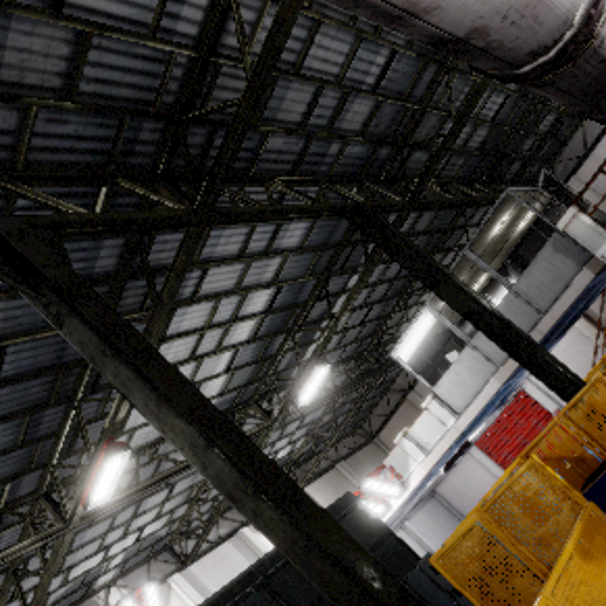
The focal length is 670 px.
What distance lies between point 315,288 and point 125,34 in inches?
406

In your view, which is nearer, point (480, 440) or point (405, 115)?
point (405, 115)

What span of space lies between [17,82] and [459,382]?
15204 millimetres

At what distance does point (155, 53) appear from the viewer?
31.4ft

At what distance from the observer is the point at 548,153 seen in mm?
28336

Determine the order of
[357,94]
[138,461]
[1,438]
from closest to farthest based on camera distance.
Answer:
[1,438]
[357,94]
[138,461]

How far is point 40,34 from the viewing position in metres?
8.18

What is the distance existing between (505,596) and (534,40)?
22.4ft

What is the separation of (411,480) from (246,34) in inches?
600

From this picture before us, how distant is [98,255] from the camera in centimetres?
1108

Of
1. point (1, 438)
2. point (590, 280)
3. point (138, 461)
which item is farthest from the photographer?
point (590, 280)

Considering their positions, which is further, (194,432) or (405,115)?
(405,115)

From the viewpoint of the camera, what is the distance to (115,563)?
68.1 ft

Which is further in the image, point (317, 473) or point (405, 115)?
point (317, 473)

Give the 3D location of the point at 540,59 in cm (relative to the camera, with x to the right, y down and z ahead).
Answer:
(79, -77, 239)

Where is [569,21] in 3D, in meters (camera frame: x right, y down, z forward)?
(0.82, -0.83, 2.22)

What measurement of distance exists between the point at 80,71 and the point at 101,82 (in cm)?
44

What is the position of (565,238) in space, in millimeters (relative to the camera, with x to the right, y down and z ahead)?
(7008, -1558, 18181)

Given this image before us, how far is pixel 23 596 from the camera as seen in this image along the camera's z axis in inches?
603

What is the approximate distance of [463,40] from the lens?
6.30ft

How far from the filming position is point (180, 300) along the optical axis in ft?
45.3

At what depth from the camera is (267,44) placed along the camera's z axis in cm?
946

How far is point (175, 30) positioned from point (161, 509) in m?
15.1
